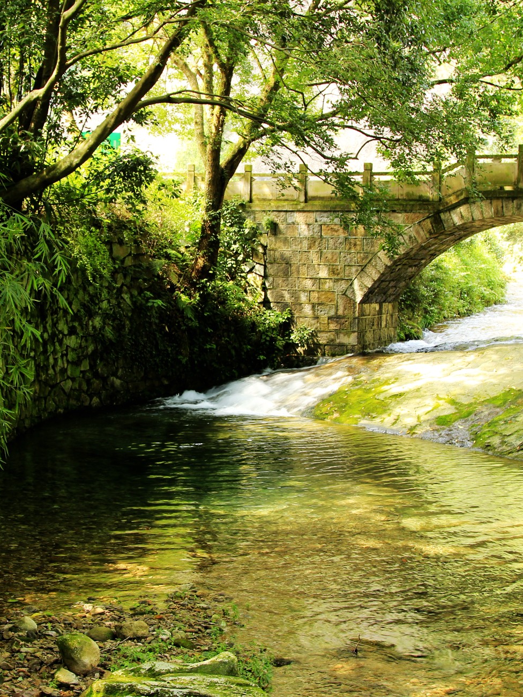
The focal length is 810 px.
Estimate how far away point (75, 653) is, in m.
4.30
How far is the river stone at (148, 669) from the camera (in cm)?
398.2
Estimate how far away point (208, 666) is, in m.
4.04
